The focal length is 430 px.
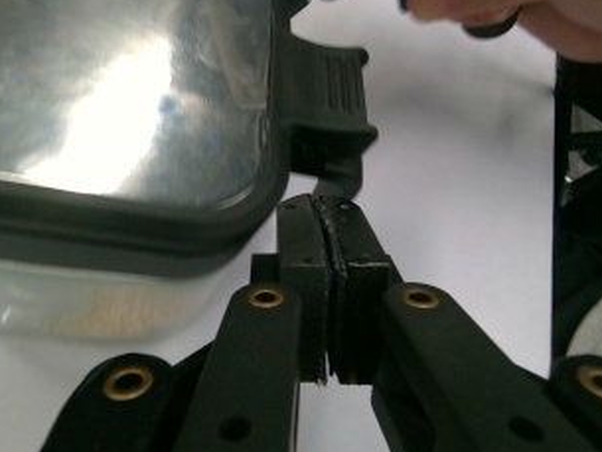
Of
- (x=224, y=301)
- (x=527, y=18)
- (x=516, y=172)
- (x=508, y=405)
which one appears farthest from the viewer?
(x=516, y=172)

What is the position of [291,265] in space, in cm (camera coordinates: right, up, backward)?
(-0.2, -0.7, -8.0)

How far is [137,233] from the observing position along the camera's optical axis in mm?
74

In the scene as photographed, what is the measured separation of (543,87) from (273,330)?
289mm

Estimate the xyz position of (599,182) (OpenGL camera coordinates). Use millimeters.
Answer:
(259, 38, -389)

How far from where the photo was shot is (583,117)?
1.332 m

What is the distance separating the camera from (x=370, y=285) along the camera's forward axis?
0.081 m

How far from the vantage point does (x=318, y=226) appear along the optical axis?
9.6 centimetres

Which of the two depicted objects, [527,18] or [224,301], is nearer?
[224,301]

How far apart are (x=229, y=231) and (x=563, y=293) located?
0.876 ft

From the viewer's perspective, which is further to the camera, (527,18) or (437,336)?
(527,18)

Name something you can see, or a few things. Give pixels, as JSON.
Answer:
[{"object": "black side latch", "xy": [330, 97]}, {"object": "lid", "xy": [62, 97]}]

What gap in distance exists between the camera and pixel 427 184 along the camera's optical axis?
0.211 metres

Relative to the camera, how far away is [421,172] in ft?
0.699

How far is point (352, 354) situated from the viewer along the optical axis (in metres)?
0.085

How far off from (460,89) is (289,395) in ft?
0.787

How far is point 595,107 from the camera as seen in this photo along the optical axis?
126.3 centimetres
